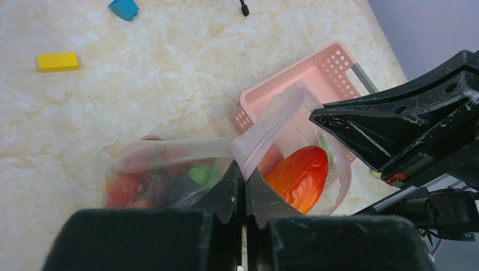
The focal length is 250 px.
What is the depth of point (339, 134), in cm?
22.9
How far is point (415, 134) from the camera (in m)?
0.184
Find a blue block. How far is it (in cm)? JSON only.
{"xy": [125, 12], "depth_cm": 43.1}
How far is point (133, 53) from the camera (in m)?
0.432
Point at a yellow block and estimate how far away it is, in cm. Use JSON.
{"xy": [62, 61], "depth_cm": 37.4}
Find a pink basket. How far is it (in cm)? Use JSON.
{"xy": [321, 69], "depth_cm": 57.2}
